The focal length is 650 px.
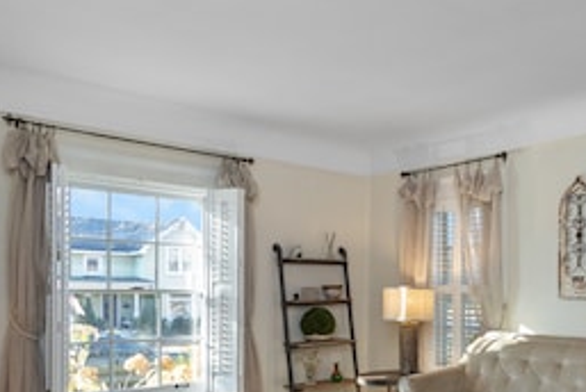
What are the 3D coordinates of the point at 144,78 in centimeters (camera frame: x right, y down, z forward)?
(-85, -70, 448)

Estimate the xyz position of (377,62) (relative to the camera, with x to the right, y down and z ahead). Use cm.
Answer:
(52, -76, 387)

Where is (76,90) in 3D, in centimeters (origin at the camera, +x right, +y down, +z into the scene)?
(-130, -64, 470)

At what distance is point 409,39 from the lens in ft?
11.5

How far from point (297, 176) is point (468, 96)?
1753 mm

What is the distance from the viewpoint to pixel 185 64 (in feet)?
13.6

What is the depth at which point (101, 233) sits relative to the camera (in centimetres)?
477

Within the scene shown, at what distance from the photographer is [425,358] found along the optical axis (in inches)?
208

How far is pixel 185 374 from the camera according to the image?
495 centimetres

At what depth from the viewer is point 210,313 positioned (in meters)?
5.02

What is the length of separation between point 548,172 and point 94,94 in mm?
3092

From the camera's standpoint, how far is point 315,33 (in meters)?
3.51

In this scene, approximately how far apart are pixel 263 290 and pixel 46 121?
1.87 m

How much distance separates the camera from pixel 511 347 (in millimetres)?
4184

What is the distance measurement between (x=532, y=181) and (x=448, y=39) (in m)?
1.58

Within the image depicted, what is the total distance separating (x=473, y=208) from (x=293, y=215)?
1.52 meters

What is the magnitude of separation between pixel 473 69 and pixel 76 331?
305 cm

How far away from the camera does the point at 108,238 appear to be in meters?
4.79
